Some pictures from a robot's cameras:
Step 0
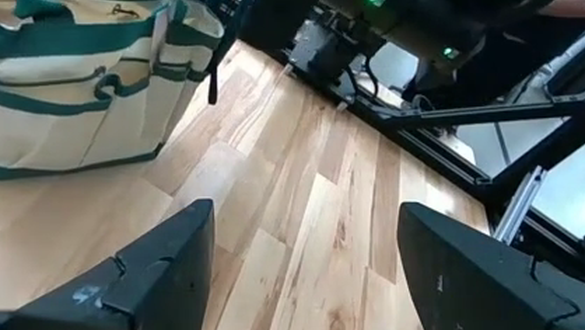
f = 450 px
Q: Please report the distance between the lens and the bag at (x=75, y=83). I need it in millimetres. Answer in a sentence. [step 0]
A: The bag at (x=75, y=83) appears at a camera distance of 290 mm.
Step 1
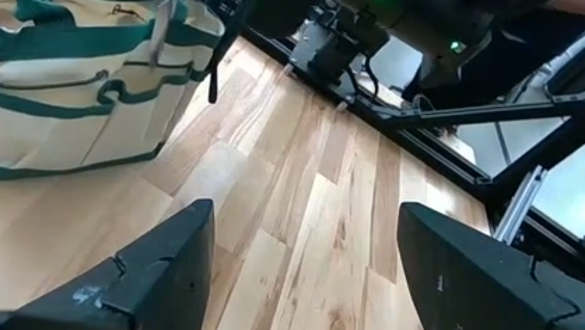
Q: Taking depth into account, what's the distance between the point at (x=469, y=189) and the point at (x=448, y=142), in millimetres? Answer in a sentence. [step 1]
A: The 3D distance between the point at (x=469, y=189) and the point at (x=448, y=142) comes to 105 mm.
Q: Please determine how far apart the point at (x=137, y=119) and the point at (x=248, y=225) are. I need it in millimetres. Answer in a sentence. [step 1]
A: The actual distance between the point at (x=137, y=119) and the point at (x=248, y=225) is close to 171 mm.
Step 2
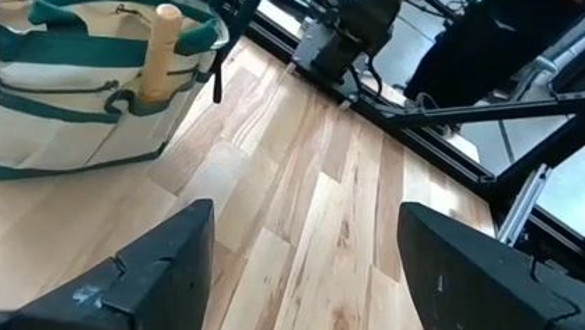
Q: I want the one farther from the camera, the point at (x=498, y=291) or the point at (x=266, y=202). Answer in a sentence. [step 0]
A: Of the pair the point at (x=498, y=291) and the point at (x=266, y=202), the one farther out is the point at (x=266, y=202).
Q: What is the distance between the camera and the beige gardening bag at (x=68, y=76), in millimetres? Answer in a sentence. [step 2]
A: The beige gardening bag at (x=68, y=76) is at a depth of 285 mm.
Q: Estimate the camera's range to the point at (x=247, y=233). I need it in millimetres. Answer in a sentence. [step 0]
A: The camera is separated from the point at (x=247, y=233) by 462 mm.
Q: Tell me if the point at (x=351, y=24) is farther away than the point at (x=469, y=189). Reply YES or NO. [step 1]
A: NO
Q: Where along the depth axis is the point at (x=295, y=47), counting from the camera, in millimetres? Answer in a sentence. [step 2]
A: The range from the camera to the point at (x=295, y=47) is 783 mm.
